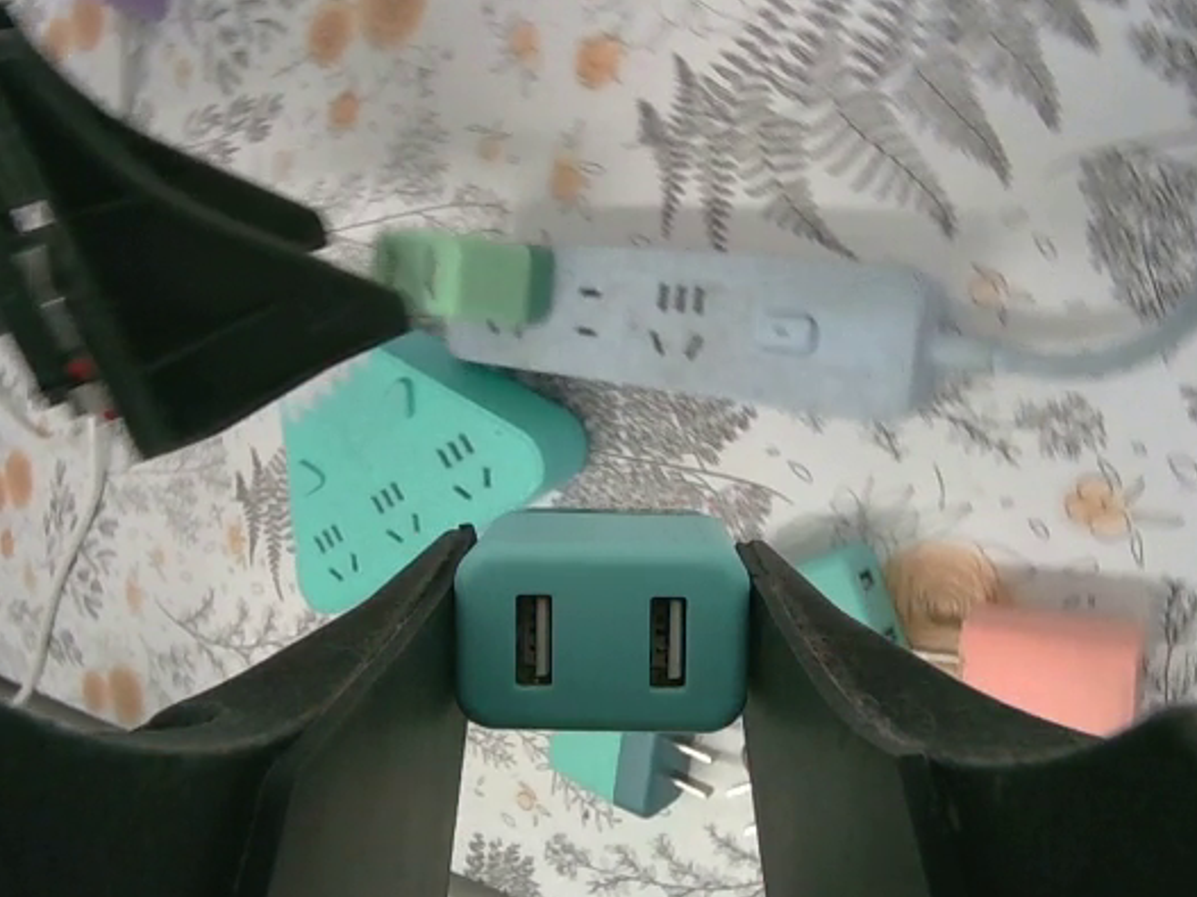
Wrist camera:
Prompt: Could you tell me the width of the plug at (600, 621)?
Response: 3.8 cm

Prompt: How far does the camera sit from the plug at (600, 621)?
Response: 11.8 cm

